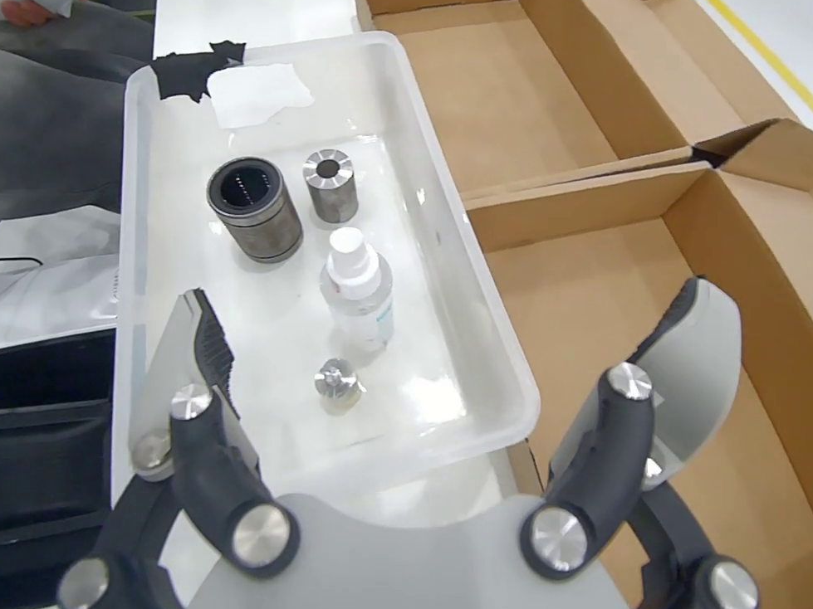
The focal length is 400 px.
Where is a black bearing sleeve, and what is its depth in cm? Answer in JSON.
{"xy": [255, 207], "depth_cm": 26.3}
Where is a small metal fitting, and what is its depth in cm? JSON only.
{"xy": [338, 383], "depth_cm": 25.7}
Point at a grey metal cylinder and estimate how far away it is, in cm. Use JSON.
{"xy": [330, 182], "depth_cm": 29.7}
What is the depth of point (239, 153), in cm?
35.9
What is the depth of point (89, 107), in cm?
48.7
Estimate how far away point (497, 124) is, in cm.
39.3
